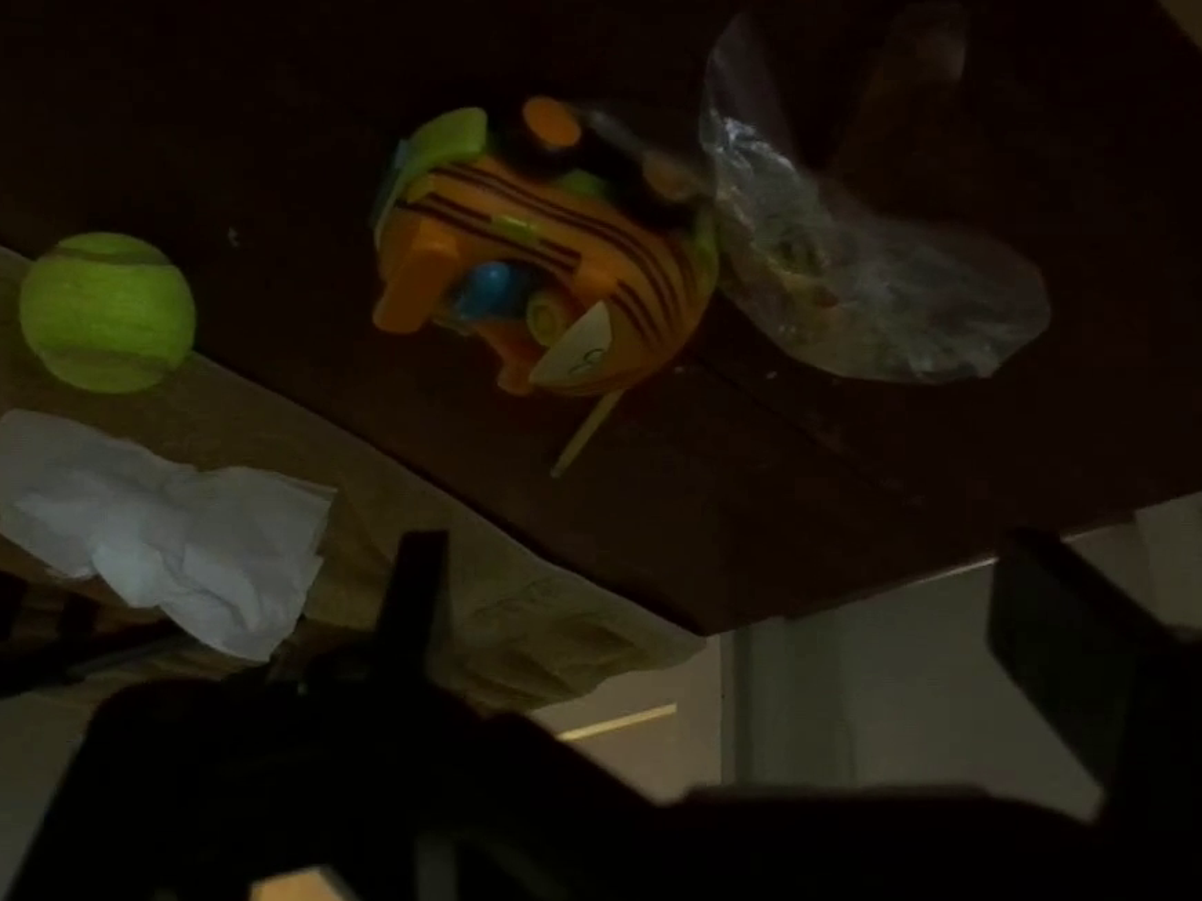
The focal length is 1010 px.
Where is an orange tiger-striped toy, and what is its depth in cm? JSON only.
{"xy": [545, 271], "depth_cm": 32.5}
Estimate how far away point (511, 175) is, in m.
0.323
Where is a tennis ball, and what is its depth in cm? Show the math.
Pixel: (109, 312)
Endpoints: (106, 232), (106, 393)
Span in pixels = 393 − 232 = 161 px
Actual span ≈ 6.1 cm
Distance from the camera = focal length × actual span ÷ span in pixels = 1010 × 6.1 ÷ 161 = 38.3 cm
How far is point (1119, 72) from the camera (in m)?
0.305
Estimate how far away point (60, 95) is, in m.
0.356
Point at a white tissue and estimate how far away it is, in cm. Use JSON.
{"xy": [159, 526], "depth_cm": 51.9}
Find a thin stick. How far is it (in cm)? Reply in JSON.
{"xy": [587, 435], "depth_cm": 48.7}
